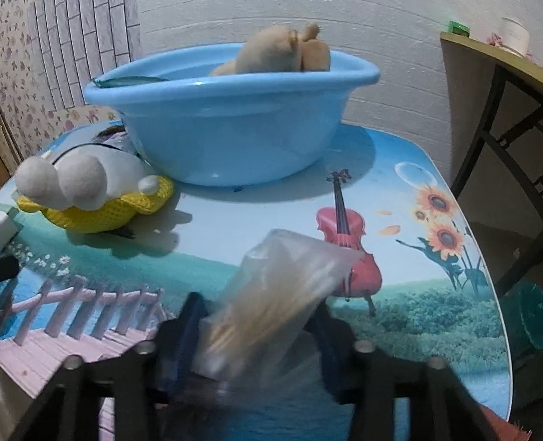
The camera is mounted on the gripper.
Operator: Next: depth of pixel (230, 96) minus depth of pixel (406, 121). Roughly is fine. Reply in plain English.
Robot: Depth difference is -22 inches.
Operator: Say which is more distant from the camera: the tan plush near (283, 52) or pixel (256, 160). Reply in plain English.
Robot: Pixel (256, 160), it's more distant.
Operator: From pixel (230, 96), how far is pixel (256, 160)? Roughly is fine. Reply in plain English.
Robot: Straight line: 2 inches.
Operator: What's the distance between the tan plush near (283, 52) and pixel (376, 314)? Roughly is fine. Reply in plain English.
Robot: Somewhere around 6 inches.
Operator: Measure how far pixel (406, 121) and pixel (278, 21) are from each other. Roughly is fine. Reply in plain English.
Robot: roughly 18 inches
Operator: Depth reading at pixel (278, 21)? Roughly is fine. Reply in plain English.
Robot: The camera is 21 inches from pixel (278, 21).
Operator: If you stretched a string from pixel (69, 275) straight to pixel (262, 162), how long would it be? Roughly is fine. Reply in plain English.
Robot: They're about 6 inches apart.
